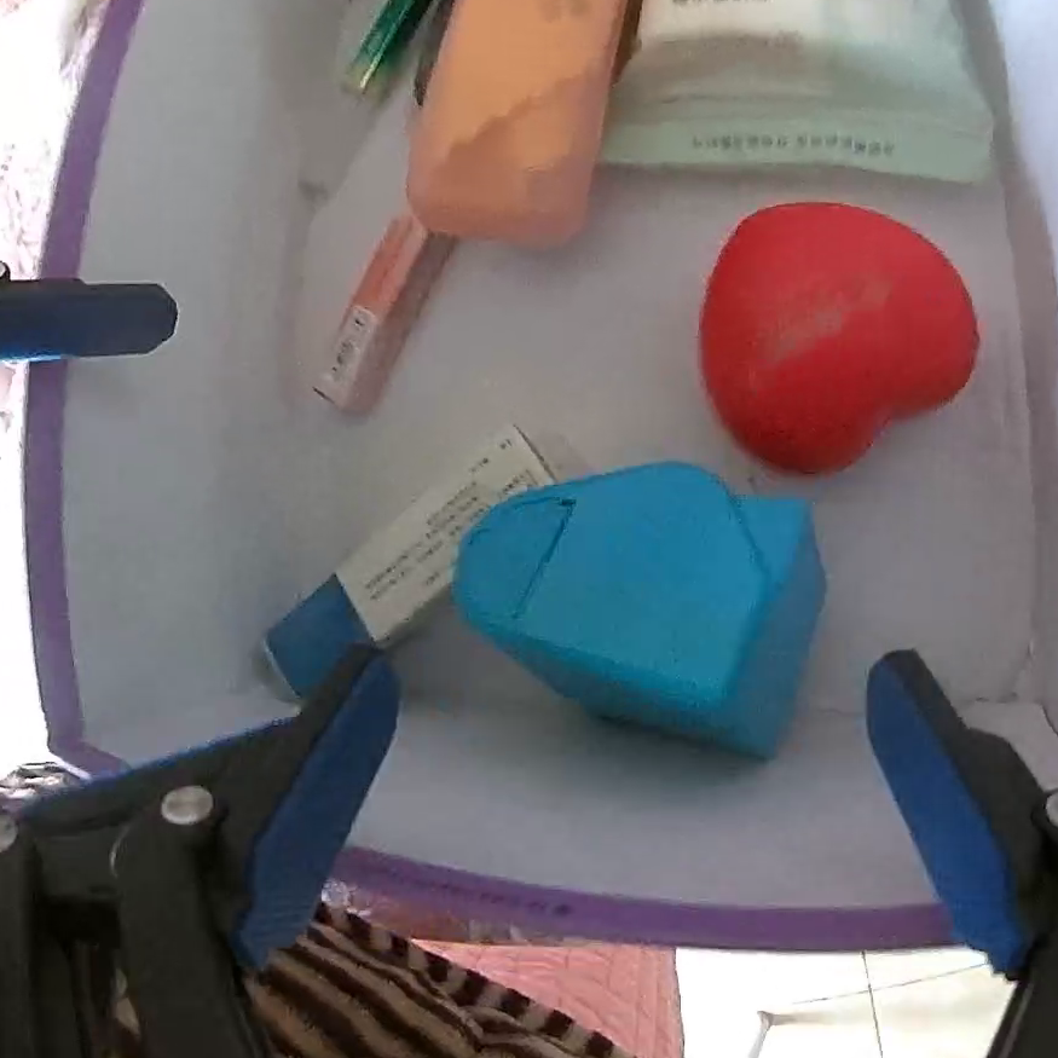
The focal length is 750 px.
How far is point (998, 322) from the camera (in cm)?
18.7
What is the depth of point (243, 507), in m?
0.227
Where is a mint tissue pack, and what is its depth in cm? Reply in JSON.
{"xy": [792, 3], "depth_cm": 16.6}
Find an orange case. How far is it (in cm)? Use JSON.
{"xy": [532, 39], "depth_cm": 17.5}
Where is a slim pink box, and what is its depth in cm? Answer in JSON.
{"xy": [381, 311], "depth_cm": 23.1}
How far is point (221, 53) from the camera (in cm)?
20.3
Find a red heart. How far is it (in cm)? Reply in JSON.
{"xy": [834, 353], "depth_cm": 16.2}
